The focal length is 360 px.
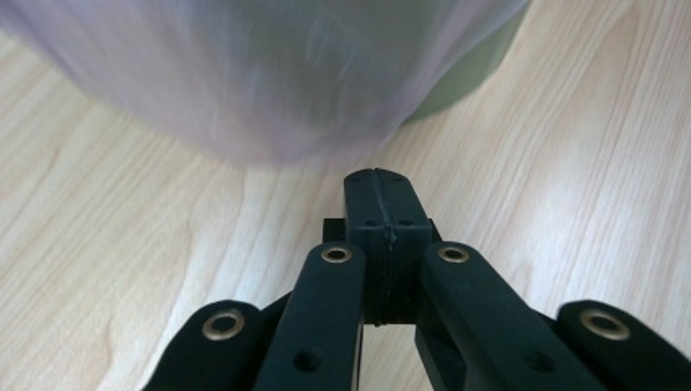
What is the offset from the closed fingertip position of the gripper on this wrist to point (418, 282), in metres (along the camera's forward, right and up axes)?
(-0.029, 0.008, -0.013)

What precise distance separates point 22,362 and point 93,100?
13.5 centimetres

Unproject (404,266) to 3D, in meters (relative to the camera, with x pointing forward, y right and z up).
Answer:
(0.085, 0.014, -0.017)

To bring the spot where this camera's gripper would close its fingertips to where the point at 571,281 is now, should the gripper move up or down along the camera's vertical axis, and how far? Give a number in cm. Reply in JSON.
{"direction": "down", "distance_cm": 2.3}

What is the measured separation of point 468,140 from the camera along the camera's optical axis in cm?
15.4

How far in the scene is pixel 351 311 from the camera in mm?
60

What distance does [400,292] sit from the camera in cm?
8.7

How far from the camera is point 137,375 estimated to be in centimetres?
13.3

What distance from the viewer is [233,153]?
6.62 inches

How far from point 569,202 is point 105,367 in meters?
0.191

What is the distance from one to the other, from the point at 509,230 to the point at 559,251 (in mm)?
19

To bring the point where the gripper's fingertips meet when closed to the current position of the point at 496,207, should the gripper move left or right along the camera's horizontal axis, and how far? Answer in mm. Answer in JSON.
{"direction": "right", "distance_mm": 50}

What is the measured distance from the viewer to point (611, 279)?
0.406 feet

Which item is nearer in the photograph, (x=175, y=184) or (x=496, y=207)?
(x=496, y=207)

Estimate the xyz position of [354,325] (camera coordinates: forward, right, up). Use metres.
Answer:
(0.057, 0.001, -0.021)

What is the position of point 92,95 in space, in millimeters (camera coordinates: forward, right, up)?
(200, -145, 57)

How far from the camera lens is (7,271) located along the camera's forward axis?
15.9cm

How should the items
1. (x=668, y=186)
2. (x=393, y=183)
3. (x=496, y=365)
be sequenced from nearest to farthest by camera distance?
(x=496, y=365) → (x=393, y=183) → (x=668, y=186)

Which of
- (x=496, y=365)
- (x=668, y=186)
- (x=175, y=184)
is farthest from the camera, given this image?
(x=175, y=184)

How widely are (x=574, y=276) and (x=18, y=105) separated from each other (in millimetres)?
299

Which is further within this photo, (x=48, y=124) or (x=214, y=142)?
(x=48, y=124)

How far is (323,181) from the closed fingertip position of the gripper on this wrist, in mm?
47

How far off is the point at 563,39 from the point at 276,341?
7.58 inches

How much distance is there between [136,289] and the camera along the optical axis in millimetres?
147

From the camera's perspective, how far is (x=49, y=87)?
21.1 cm

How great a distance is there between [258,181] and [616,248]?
0.144 meters
